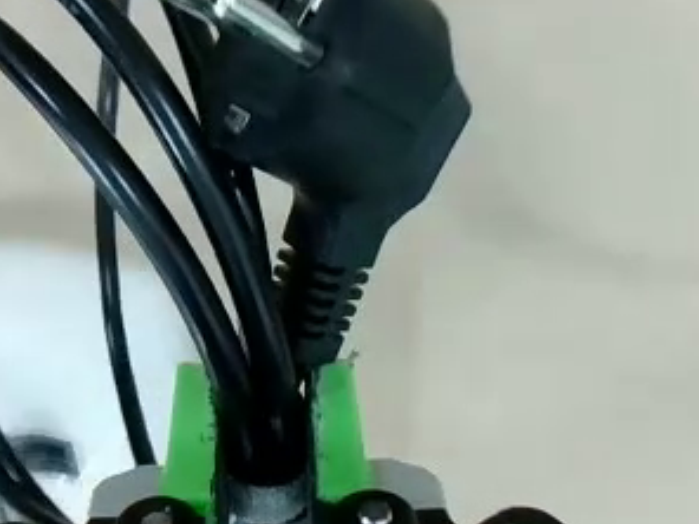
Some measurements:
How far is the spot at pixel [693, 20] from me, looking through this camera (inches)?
~11.2 inches

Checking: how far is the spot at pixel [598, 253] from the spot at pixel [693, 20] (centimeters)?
~9.9 centimeters

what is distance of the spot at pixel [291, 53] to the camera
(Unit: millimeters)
~115 millimeters

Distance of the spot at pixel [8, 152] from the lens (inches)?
~15.4 inches

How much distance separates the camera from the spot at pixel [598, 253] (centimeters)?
~33.2 centimeters

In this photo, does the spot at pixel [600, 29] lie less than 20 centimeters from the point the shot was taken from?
nope

